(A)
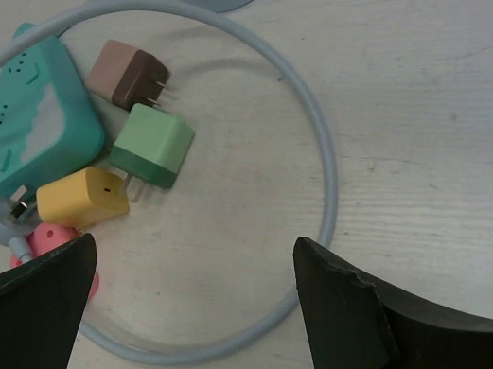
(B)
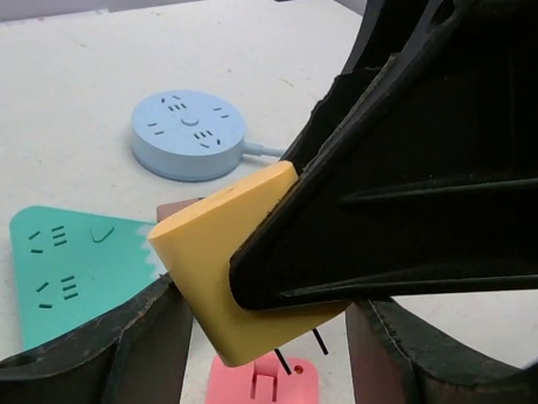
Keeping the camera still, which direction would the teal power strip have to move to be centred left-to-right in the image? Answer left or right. right
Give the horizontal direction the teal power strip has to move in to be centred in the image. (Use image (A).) right
